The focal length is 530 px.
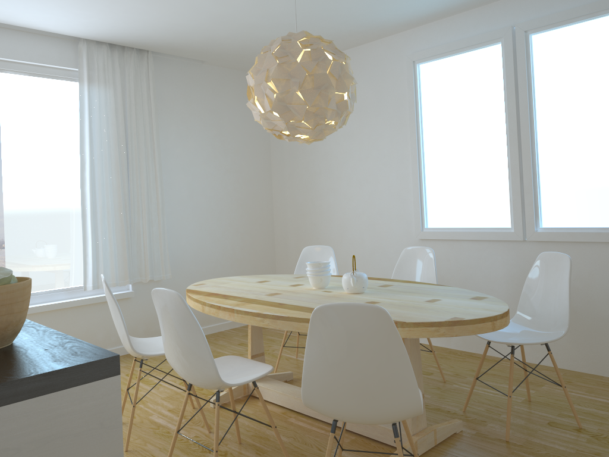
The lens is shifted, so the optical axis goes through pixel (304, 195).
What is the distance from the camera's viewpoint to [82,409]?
3.28 feet

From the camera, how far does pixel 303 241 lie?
5545 millimetres

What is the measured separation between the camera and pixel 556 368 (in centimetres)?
280

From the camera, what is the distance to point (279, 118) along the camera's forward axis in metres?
2.84

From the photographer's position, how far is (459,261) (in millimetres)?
4252

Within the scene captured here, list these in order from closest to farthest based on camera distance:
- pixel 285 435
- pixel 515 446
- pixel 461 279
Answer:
1. pixel 515 446
2. pixel 285 435
3. pixel 461 279

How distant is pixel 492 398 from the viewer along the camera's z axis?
10.5ft

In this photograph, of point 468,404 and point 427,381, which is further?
point 427,381

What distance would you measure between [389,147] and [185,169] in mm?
1967

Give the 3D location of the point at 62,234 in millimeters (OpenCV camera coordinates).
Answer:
(-2010, 328, 4377)

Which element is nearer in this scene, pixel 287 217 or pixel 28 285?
pixel 28 285

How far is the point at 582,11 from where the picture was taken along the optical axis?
3.51 meters

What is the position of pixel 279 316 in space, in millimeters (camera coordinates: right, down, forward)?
(-115, 561, 2444)

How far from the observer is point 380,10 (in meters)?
4.06

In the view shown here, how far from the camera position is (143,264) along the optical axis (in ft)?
15.3

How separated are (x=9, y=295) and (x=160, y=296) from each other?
1.19 meters

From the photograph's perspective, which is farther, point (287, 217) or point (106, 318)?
point (287, 217)

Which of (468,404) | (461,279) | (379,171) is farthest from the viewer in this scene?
(379,171)

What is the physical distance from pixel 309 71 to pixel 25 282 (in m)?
1.88

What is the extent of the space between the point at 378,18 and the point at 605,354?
2.95m

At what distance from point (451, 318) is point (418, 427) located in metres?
0.73

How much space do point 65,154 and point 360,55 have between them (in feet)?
9.05

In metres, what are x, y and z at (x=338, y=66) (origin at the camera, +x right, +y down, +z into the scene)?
(0.18, -0.69, 2.82)
